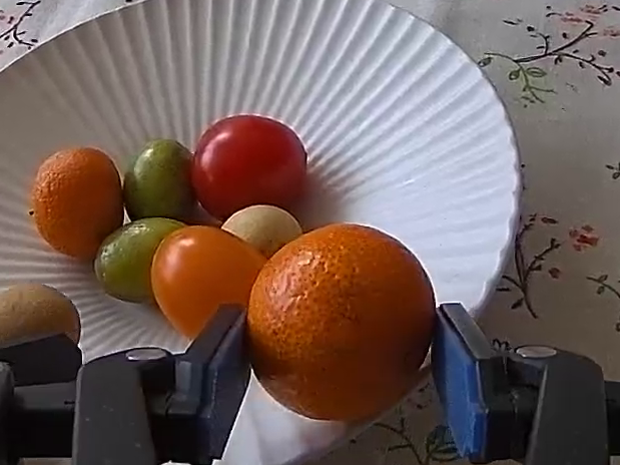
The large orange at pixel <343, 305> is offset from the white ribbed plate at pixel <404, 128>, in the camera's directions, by 2 cm left, 3 cm down and 12 cm back.
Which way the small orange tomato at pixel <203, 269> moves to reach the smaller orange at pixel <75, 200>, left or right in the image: left.
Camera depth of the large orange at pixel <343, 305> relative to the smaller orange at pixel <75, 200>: closer.
